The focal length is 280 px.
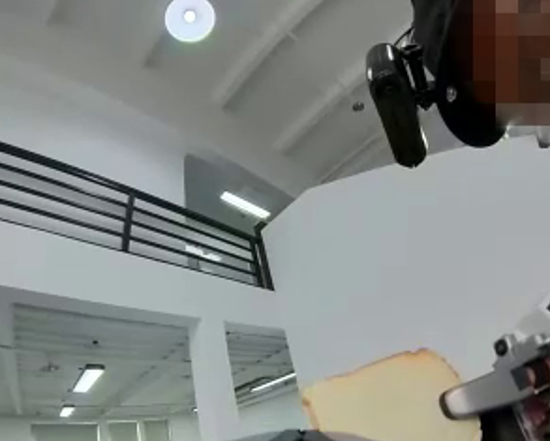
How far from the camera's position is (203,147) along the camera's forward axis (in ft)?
13.22

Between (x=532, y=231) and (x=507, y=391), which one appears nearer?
(x=507, y=391)

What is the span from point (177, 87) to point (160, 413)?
628.1 cm

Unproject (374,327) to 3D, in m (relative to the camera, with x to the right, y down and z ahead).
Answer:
(0.818, 0.850, 2.113)

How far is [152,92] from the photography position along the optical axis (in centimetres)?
391.3

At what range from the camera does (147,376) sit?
11.977ft

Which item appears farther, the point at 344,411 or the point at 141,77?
the point at 141,77

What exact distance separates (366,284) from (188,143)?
3.00 meters

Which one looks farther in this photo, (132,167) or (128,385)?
(128,385)

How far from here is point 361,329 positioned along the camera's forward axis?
7.155ft

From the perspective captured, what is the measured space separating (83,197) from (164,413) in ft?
16.60

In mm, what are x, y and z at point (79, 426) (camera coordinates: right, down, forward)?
(-4359, 4130, 4391)

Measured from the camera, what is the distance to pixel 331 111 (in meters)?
5.52

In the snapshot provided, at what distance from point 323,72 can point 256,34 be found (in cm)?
131.5

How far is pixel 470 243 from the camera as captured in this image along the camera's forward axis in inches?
74.01

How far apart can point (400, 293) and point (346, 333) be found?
58.5 centimetres

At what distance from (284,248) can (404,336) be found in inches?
65.15

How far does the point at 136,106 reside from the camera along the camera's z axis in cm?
344.9

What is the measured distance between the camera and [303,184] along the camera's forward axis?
224.98 inches

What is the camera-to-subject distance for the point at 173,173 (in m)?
3.60

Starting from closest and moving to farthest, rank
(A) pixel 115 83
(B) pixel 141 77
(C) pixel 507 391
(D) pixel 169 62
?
(C) pixel 507 391, (A) pixel 115 83, (B) pixel 141 77, (D) pixel 169 62

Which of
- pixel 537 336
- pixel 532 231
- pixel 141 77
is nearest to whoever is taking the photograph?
pixel 537 336

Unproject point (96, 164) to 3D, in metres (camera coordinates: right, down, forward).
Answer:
(-1.837, -0.655, 2.797)
